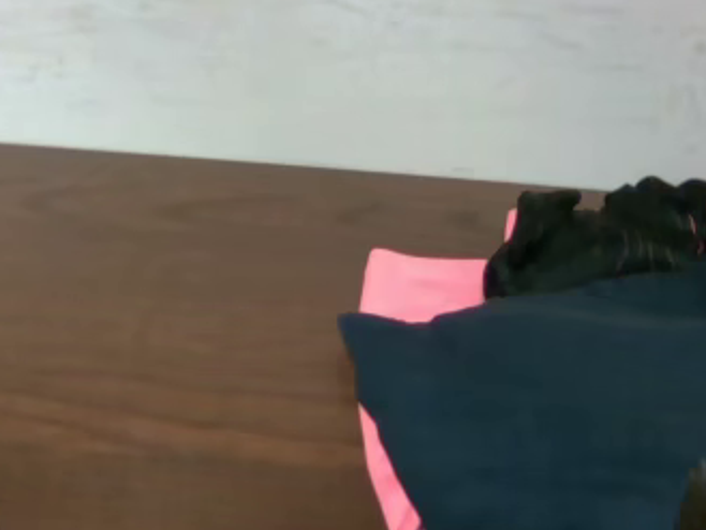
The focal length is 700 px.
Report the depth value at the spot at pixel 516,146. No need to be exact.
60 cm
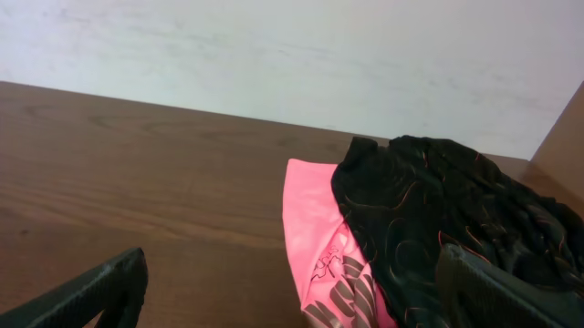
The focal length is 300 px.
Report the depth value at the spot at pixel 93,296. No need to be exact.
7 cm
